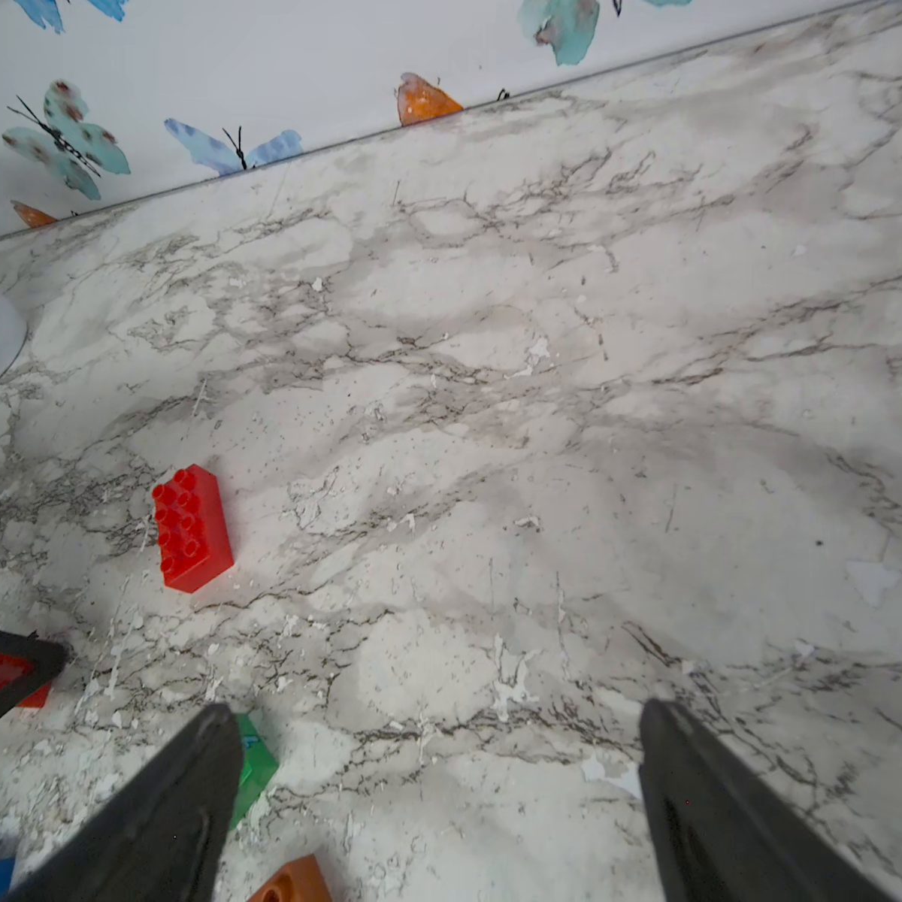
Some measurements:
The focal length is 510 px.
In the end effector frame, what up/down move lines me up with the green brick at x=261, y=765? -> That's 13.2 cm down, gripper frame.
Tell me the sideways distance I'd have to cover to line up with the green brick at x=261, y=765. -> 7.6 cm to the left to line up with the green brick at x=261, y=765.
How far is the green brick at x=261, y=765 in front of your fingers, counting only the gripper's forward direction? -> 8.0 cm from the fingertips.
